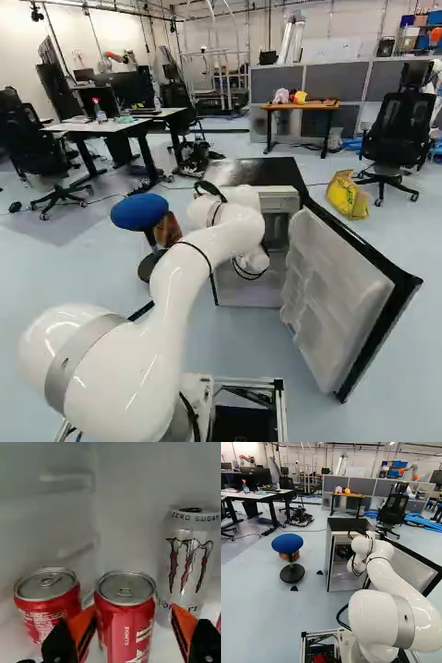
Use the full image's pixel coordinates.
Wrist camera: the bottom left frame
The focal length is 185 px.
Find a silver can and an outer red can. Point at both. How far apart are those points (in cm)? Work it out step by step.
Silver can: pixel (189, 552), depth ≈ 19.0 cm
Outer red can: pixel (44, 609), depth ≈ 15.2 cm
Offset across the image ≈ 14.2 cm
Depth offset = 19.0 − 15.2 = 3.8 cm
Total distance = √(offset across the image² + depth offset²) = √(14.2² + 3.8²) = 14.7 cm
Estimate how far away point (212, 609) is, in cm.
27.9
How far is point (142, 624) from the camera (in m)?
0.16
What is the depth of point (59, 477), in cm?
20.1
